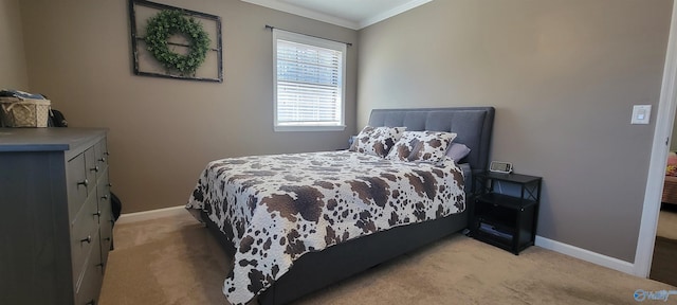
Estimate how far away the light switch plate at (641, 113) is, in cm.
201.8
